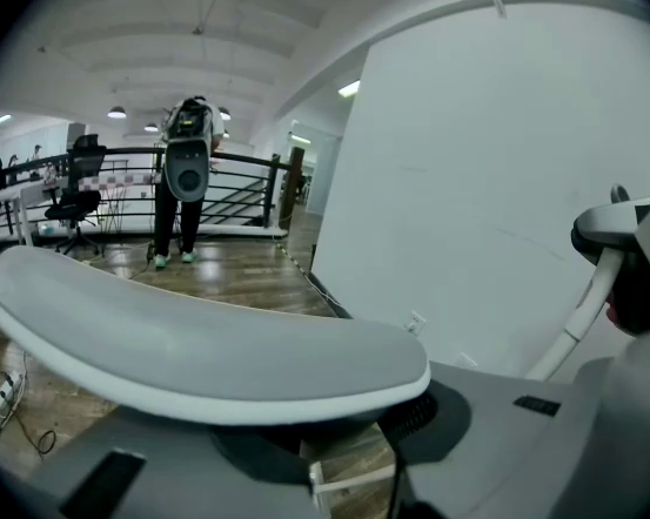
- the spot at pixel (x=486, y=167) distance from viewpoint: 45 centimetres
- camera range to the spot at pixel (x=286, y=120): 345 centimetres
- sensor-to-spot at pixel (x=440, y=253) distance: 62 centimetres
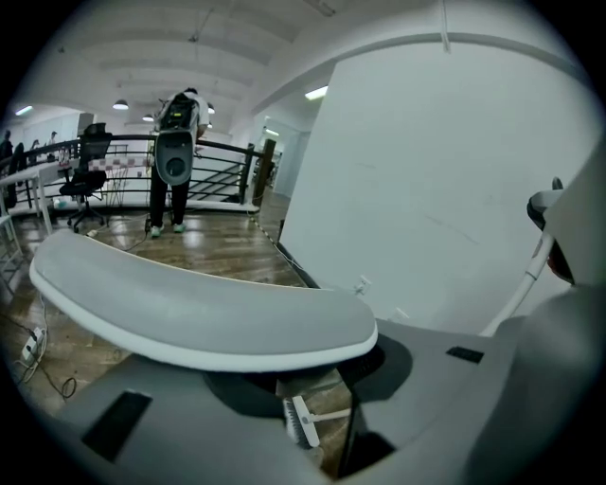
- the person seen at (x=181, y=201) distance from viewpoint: 109 centimetres
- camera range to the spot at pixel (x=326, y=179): 101 centimetres
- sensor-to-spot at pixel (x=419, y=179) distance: 54 centimetres
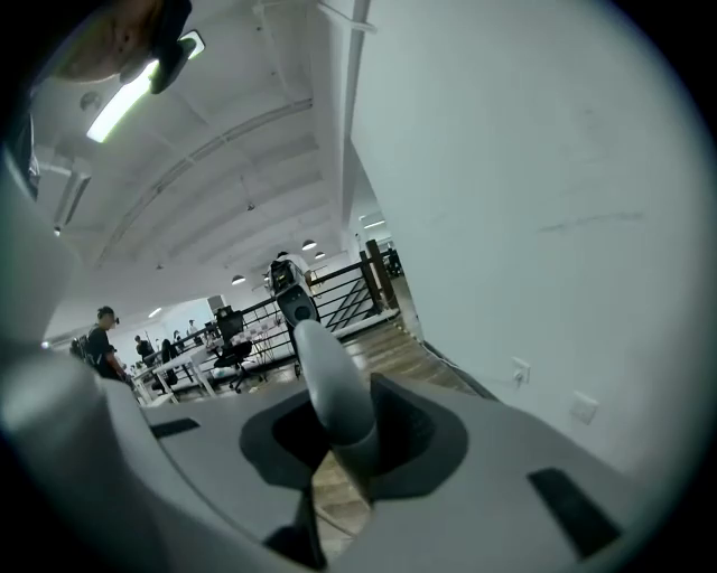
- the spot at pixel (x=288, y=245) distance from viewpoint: 645 centimetres
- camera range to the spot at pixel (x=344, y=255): 772 centimetres
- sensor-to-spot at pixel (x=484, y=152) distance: 34 centimetres
